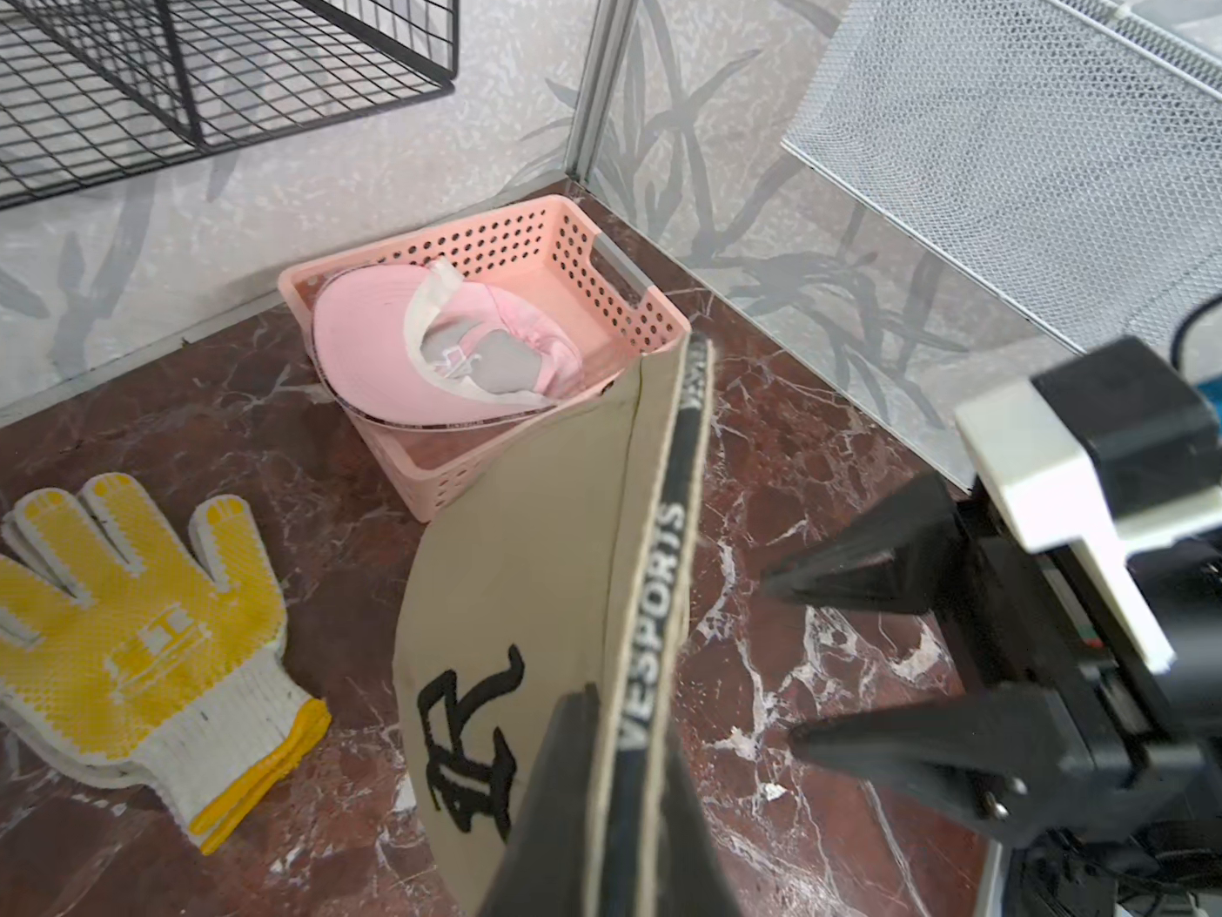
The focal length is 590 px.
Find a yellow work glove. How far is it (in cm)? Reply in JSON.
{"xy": [113, 633], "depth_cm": 34.6}
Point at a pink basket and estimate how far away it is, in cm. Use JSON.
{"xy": [565, 233], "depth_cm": 63.2}
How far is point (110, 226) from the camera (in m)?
0.428
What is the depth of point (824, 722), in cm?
19.7
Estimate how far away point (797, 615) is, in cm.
50.1
